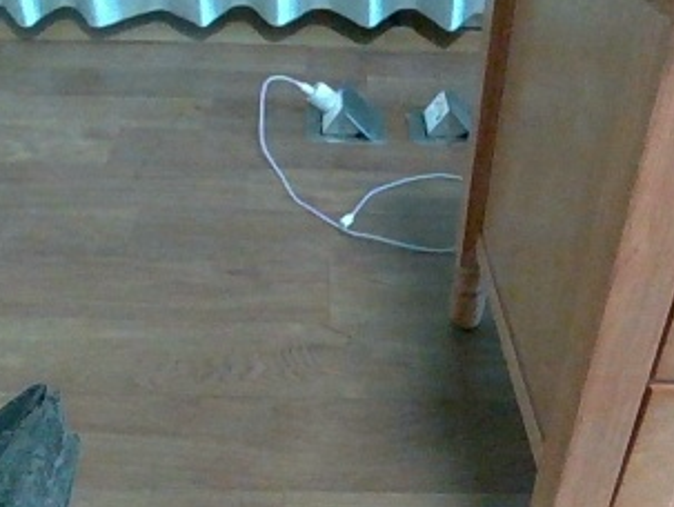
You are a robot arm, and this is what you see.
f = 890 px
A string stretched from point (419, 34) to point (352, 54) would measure 19 cm.
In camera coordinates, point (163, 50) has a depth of 168 cm.
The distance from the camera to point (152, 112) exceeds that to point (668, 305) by 98 cm.
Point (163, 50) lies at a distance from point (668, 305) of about 138 cm.
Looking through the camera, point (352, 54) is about 170 cm away.
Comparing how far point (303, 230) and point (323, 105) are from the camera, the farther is point (323, 105).
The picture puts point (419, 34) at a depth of 180 cm.
